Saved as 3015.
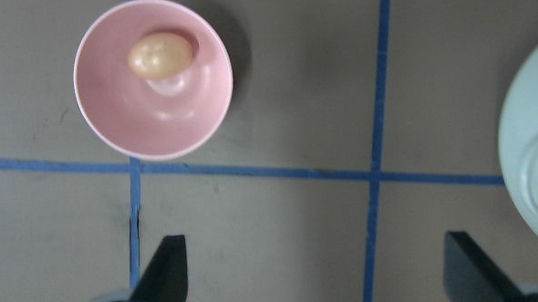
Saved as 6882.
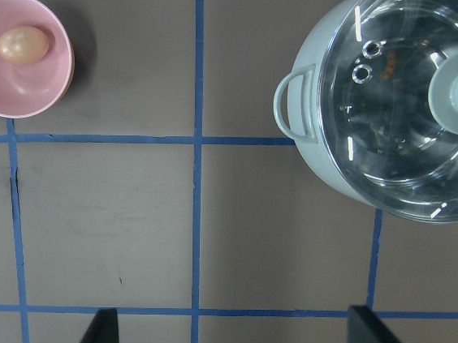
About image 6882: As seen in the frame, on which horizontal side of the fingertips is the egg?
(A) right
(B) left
(B)

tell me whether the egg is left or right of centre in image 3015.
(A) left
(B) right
(A)

